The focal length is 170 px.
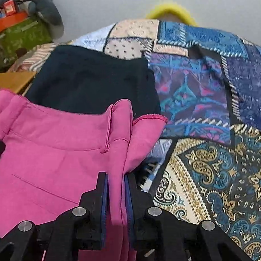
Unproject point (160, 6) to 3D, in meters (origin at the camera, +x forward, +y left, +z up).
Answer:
(0.935, -0.219, 0.829)

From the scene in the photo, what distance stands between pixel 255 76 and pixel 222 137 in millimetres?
240

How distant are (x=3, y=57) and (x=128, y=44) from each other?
120.5 cm

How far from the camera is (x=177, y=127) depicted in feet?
0.765

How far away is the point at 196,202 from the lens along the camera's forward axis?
14.6 centimetres

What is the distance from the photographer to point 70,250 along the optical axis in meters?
0.049

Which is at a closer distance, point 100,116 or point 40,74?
point 100,116

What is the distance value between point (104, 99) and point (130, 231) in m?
0.181

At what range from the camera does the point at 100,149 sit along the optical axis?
145mm

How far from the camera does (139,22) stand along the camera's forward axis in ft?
1.467

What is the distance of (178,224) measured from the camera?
6.5 cm

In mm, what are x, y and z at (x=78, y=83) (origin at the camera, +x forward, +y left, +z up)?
(241, 74, 69)

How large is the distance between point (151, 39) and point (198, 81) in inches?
6.57

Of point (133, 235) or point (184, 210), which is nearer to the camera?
point (133, 235)

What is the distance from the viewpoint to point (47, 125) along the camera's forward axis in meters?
0.183

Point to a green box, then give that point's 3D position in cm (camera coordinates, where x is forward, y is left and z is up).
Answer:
(15,40), at (91.8, 80.3, 66.1)

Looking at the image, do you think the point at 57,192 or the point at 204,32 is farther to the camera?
the point at 204,32

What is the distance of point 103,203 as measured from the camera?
0.082 meters

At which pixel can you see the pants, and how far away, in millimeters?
[51, 158], 155 millimeters
